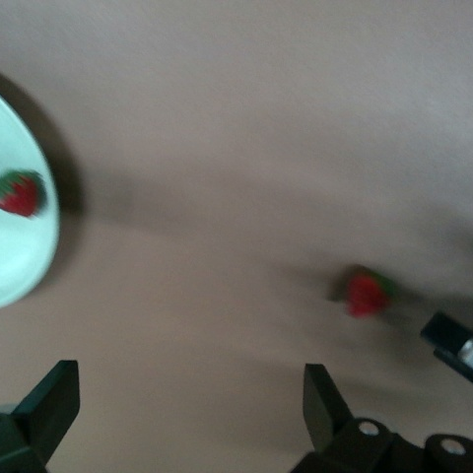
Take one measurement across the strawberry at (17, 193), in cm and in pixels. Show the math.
True size ≈ 3.1 cm
Opposite edges: (17, 170), (17, 214)
Size in pixels = 214 − 170 = 44 px
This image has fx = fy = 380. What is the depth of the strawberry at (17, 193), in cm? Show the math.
Distance = focal length × true size / size in pixels = 380 × 3.1 / 44 = 26.8 cm
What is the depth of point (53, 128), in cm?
27.2
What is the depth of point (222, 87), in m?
0.255
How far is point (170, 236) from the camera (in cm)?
30.0
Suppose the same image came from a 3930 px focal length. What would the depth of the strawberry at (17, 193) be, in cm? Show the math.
Distance = focal length × true size / size in pixels = 3930 × 3.1 / 44 = 276.9 cm
